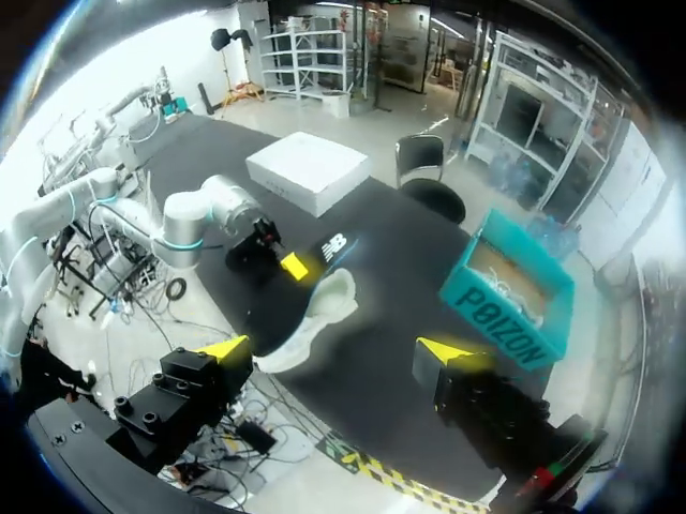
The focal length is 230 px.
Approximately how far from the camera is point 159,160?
3.526 ft

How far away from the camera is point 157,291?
137.6cm

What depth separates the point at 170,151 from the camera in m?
1.12

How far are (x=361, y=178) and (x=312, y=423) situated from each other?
46.97 inches

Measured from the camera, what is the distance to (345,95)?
2.66 m

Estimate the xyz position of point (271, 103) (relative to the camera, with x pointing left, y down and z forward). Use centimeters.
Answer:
(124.3, -303.8, 351.2)

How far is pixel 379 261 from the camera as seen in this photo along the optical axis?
0.63m

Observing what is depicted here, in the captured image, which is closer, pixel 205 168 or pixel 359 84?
pixel 205 168

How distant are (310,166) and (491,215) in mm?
607

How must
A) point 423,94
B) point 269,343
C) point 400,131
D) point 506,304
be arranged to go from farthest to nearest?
point 423,94
point 400,131
point 506,304
point 269,343

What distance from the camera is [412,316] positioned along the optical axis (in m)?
0.54

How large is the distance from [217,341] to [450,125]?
13.769 feet

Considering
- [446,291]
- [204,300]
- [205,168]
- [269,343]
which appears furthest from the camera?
[204,300]

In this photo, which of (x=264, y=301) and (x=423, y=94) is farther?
(x=423, y=94)

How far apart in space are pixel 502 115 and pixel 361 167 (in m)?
2.29

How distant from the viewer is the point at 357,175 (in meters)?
0.76

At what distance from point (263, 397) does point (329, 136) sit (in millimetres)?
2788

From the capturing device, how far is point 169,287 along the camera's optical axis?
1401mm

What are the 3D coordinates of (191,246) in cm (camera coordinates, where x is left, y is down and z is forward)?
(31.1, -2.8, 41.8)

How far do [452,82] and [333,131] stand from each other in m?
4.45

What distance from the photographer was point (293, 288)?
0.34m

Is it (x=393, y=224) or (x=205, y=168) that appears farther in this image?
(x=205, y=168)

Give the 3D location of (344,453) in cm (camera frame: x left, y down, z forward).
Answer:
(-4.7, 103.1, 87.4)
